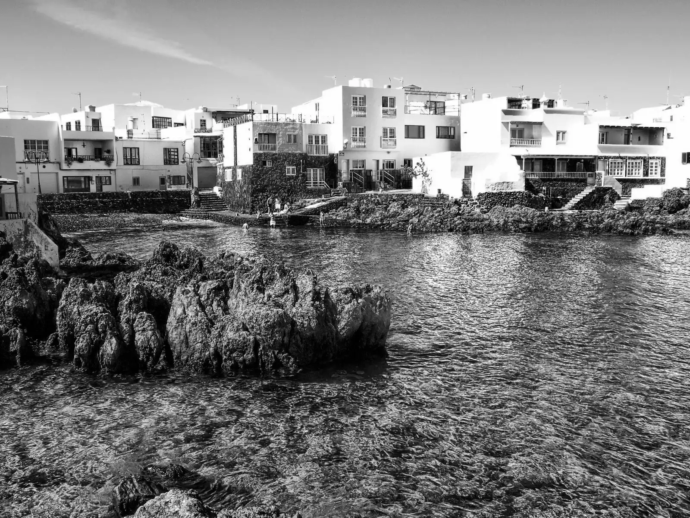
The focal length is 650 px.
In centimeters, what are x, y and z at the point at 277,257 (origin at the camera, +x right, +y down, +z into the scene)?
(-407, -12, 3991)

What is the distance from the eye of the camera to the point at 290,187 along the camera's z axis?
6363 cm

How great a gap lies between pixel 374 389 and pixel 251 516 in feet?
25.2

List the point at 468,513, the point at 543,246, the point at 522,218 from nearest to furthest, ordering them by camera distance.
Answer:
the point at 468,513
the point at 543,246
the point at 522,218

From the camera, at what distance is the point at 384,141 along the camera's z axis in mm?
66992

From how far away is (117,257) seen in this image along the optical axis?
3438cm

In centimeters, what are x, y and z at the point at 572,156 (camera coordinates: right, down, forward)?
(2208, -990, 6305)

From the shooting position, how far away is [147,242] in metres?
46.5

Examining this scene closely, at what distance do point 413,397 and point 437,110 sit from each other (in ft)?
194

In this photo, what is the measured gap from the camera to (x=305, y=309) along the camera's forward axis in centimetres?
1953

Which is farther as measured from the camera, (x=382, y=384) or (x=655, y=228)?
(x=655, y=228)

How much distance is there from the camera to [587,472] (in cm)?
1303

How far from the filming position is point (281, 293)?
2078 centimetres

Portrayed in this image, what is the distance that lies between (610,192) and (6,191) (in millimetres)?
49924

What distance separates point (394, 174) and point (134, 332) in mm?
50517

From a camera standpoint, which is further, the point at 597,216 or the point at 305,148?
the point at 305,148

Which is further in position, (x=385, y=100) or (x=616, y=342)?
(x=385, y=100)

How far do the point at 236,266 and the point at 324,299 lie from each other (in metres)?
7.98

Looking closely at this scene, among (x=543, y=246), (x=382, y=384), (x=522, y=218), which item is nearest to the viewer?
(x=382, y=384)

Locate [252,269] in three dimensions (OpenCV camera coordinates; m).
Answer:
(-3.21, 0.35, 22.92)

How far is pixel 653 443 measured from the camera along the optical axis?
1420 cm

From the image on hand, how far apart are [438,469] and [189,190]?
6241 centimetres

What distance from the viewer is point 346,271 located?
34.2 meters
